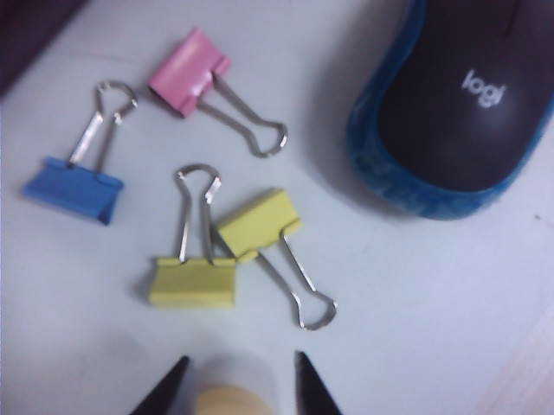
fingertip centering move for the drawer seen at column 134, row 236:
Drawer not visible.
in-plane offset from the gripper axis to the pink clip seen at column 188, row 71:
Left by 2.4 cm, up by 5.5 cm.
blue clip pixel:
column 74, row 189
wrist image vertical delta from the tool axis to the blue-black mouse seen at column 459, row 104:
Up by 5.2 cm.
